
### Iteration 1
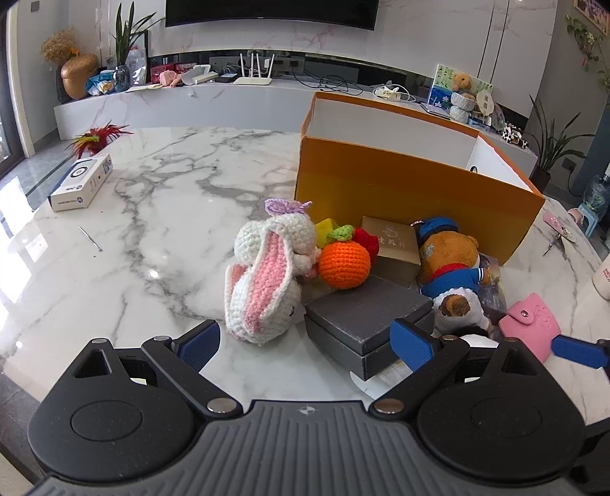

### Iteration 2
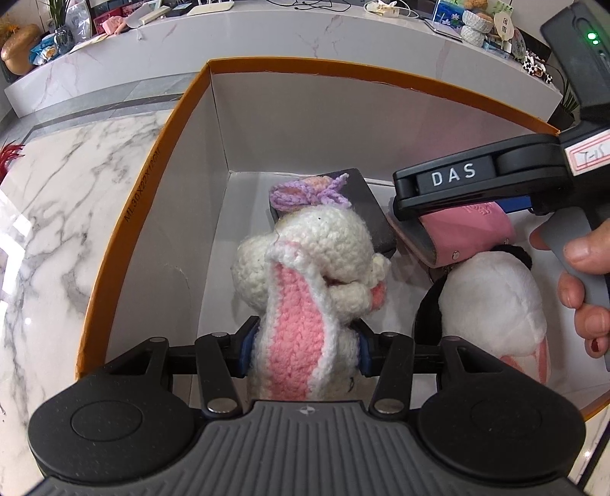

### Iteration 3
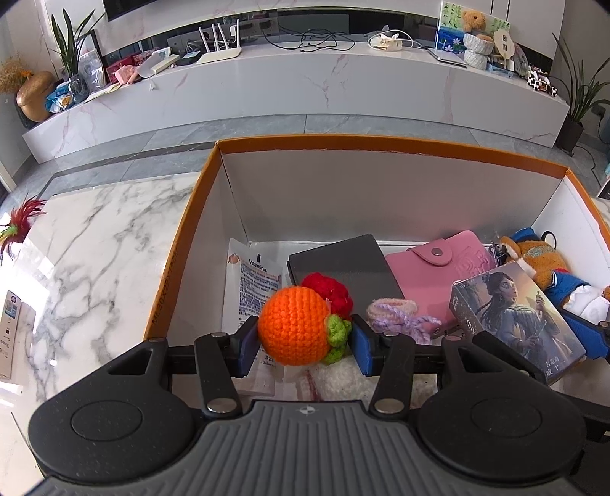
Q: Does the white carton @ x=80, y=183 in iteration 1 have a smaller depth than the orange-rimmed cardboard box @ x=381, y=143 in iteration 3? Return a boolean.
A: False
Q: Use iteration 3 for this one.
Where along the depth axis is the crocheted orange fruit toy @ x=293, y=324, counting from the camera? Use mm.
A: ~122 mm
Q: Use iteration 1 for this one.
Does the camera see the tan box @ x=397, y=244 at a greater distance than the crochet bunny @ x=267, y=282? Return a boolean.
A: True
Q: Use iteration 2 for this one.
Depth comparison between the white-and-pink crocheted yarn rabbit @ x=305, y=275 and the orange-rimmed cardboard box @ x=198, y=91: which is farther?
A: The orange-rimmed cardboard box
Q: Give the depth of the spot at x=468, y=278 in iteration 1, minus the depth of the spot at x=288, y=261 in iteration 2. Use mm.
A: 122 mm
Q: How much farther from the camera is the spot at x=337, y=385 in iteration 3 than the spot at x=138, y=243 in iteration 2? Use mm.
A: 27 mm
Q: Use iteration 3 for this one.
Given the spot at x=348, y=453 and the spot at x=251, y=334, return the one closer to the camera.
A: The spot at x=348, y=453
